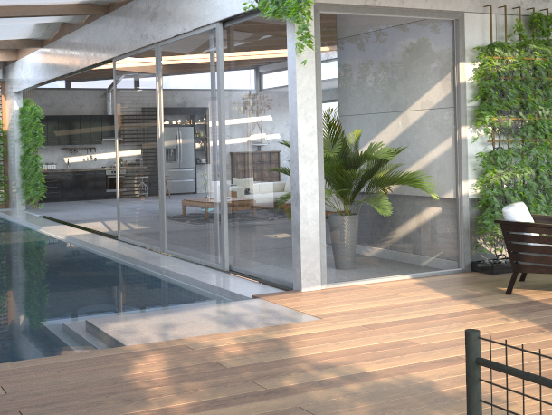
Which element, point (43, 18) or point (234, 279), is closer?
point (234, 279)

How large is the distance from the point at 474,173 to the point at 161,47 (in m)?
4.23

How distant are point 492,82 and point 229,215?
3.08m

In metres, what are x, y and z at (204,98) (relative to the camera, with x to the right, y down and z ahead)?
(-0.82, -1.24, 9.07)

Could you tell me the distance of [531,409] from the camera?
420 centimetres

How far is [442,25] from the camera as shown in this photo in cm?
817

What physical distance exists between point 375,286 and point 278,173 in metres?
1.41

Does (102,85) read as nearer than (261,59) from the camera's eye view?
No

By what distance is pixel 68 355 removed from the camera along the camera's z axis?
5.27 m

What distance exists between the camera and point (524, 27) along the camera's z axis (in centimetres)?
870

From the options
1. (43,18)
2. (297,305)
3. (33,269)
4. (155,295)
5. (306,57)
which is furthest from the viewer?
(43,18)

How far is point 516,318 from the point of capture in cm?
625

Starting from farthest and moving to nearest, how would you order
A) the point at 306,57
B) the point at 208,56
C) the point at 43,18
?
the point at 43,18, the point at 208,56, the point at 306,57

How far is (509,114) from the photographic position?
844cm

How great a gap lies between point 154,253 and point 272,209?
2959 mm

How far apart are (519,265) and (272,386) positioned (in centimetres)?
333

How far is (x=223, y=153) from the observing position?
8.74m

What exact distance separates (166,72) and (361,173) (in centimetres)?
343

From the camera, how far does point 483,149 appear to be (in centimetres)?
849

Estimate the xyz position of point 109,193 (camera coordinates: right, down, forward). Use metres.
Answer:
(-4.52, -0.37, 21.51)

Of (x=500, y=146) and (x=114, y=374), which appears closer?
(x=114, y=374)

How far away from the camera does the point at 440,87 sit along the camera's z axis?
8200 mm

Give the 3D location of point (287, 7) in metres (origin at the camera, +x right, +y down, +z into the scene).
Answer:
(0.10, -1.77, 7.05)
